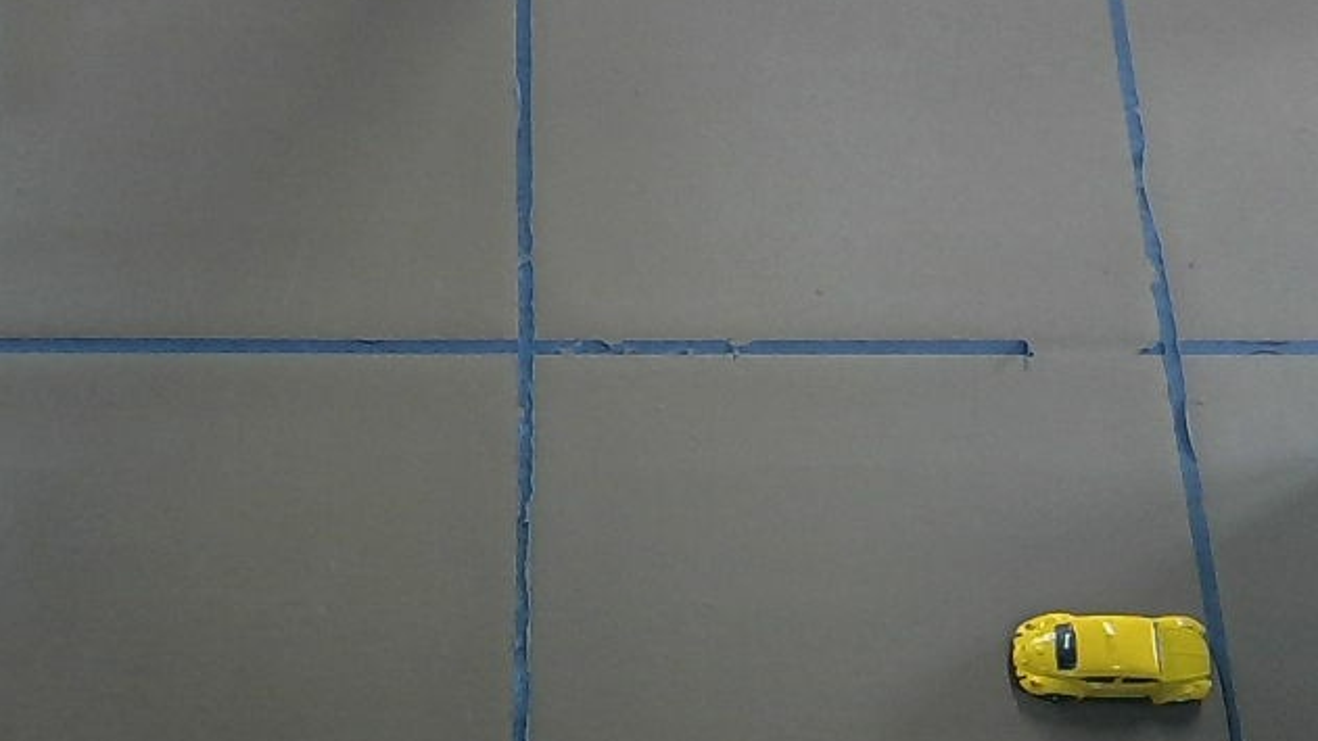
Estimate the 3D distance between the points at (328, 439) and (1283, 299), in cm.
59.9
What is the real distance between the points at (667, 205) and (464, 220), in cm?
13.0
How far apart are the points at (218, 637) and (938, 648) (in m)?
0.410
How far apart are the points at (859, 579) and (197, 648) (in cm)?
38.2
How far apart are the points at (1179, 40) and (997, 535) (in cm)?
38.8
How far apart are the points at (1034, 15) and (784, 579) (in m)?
0.444
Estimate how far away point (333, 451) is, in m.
0.869
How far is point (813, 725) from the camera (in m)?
0.817
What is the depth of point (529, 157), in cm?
94.4
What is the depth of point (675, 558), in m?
0.853
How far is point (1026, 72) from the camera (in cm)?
97.5
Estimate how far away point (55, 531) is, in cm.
85.5
